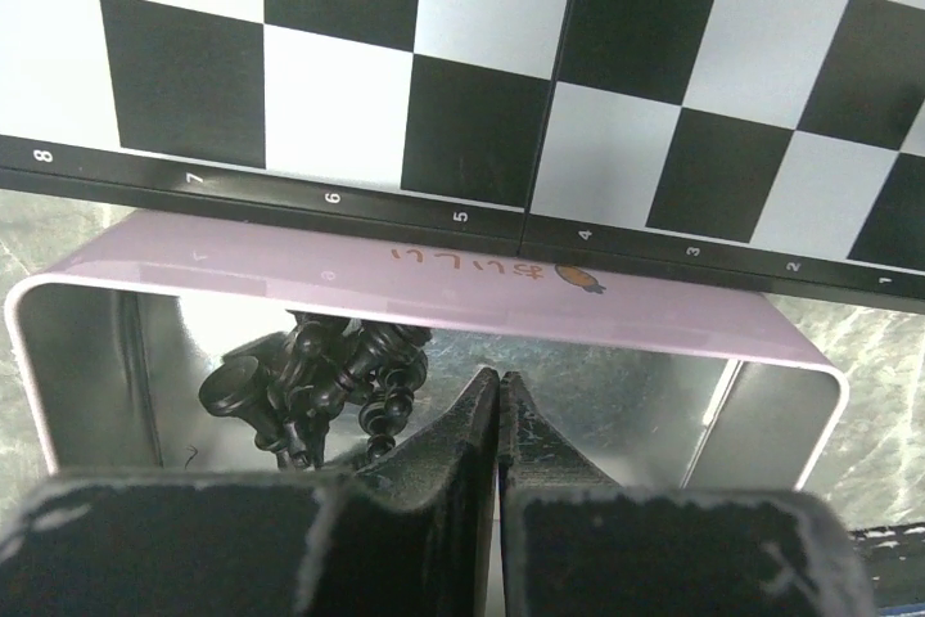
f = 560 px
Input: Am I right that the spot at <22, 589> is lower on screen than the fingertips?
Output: Yes.
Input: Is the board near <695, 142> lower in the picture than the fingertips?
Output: No.
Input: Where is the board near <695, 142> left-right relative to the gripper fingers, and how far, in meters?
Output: My estimate is 0.049m to the right.
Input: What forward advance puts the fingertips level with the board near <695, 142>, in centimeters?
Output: The board near <695, 142>: 4.1cm.
